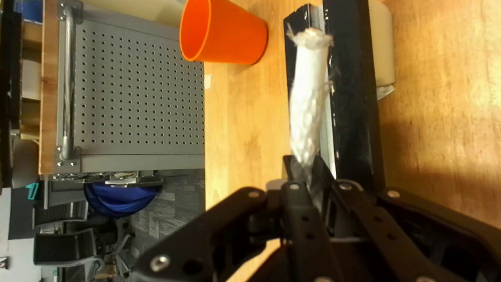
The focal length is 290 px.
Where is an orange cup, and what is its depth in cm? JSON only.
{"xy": [223, 33], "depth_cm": 29.9}
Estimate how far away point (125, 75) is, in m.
0.926
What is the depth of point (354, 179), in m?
0.177
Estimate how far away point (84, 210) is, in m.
3.732
